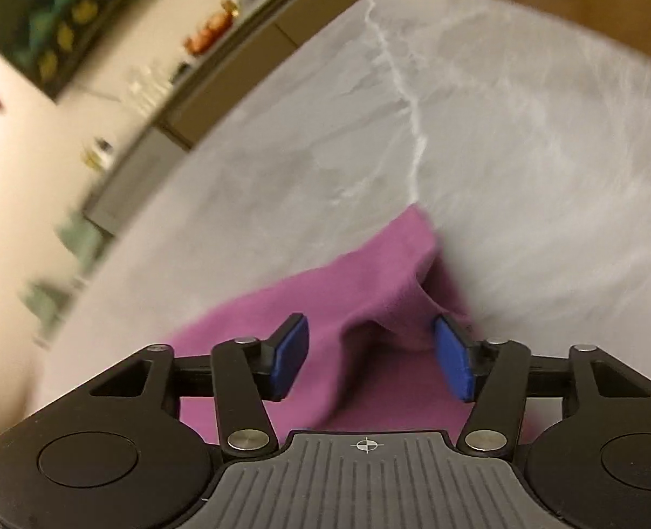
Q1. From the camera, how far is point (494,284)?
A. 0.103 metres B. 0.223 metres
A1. B

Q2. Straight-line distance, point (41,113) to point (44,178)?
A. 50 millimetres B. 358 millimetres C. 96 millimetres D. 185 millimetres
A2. B

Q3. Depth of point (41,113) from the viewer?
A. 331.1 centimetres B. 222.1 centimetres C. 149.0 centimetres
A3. C

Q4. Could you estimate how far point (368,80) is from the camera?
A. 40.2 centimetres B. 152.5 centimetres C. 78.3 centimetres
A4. A

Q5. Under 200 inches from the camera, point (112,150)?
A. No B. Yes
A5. B

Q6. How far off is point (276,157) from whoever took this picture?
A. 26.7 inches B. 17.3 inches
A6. B

